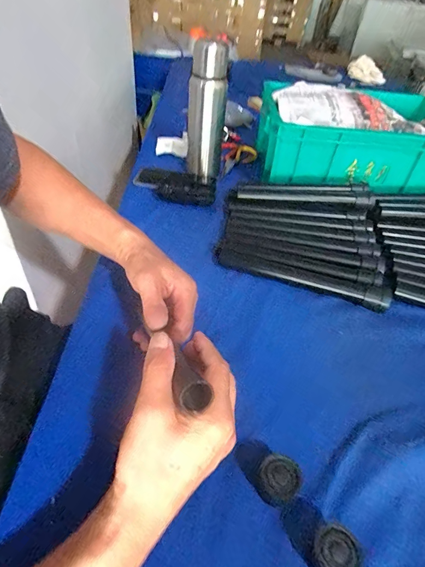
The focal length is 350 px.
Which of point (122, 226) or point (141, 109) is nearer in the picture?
point (122, 226)

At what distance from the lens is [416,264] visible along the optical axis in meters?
0.56

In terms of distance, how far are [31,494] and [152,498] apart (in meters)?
0.17

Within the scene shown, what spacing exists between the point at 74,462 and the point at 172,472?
0.17 meters

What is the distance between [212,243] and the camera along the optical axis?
567mm

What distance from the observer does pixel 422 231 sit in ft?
2.04

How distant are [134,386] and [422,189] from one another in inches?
25.68

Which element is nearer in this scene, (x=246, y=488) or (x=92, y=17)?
(x=246, y=488)

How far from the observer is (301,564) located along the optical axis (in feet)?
0.91

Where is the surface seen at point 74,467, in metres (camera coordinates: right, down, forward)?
(-0.136, 0.181, 0.346)

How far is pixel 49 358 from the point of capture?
0.49 meters

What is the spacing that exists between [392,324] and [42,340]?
19.36 inches

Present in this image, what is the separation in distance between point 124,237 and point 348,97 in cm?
58.4

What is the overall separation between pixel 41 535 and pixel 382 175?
0.74 m

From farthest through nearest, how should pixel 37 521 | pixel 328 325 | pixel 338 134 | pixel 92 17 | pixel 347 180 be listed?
pixel 92 17, pixel 347 180, pixel 338 134, pixel 328 325, pixel 37 521

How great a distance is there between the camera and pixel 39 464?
0.34 meters

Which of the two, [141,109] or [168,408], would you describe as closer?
[168,408]

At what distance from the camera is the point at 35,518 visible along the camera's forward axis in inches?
12.17

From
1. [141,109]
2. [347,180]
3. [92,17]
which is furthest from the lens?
[141,109]

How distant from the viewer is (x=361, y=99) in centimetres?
72.3

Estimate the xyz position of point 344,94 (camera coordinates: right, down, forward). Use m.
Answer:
(0.275, -0.391, 0.729)

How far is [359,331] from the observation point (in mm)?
471

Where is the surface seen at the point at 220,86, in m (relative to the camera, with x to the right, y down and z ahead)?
(0.016, -0.371, 0.663)
